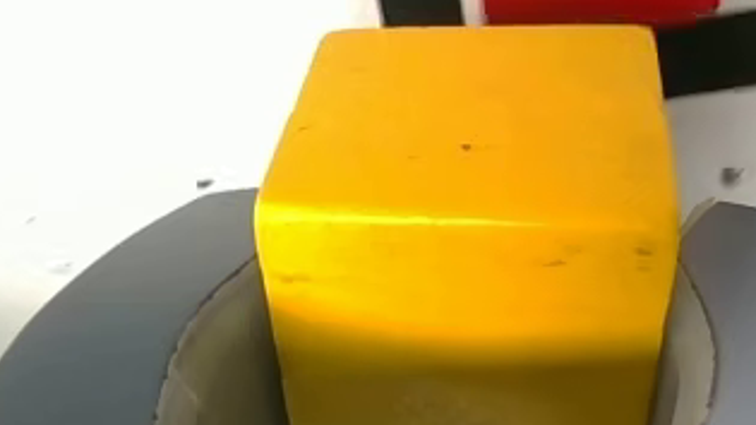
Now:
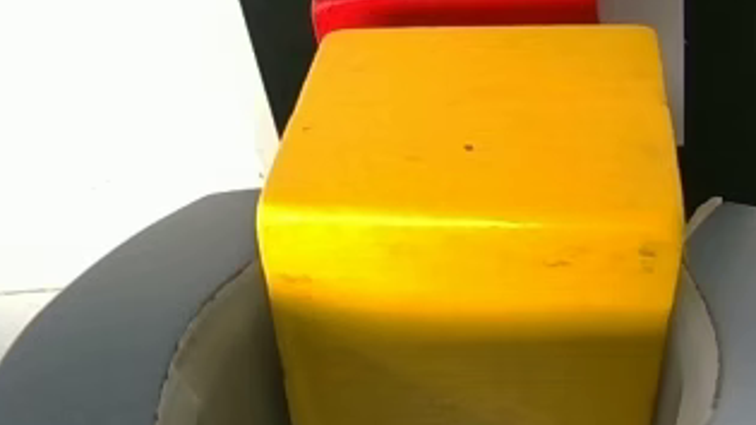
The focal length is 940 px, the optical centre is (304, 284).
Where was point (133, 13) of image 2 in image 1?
out of view
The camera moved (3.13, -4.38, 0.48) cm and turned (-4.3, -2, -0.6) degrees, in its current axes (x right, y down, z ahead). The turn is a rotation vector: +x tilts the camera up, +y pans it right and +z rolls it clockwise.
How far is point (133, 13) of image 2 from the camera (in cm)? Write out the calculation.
Match in image 1: out of view, so can't triangulate
Depth by eye ~ 18.4 cm
